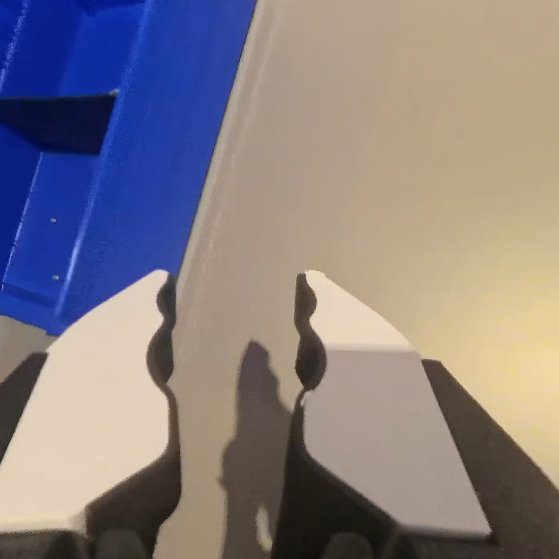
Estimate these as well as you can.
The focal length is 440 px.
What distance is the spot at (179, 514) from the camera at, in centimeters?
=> 26.2 cm
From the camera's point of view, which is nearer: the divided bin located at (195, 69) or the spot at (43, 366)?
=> the spot at (43, 366)
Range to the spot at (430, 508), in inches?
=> 2.5 in
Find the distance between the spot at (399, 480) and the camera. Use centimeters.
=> 6.8 cm
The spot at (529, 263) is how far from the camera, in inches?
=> 9.1 in
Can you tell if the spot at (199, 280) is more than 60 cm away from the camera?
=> no
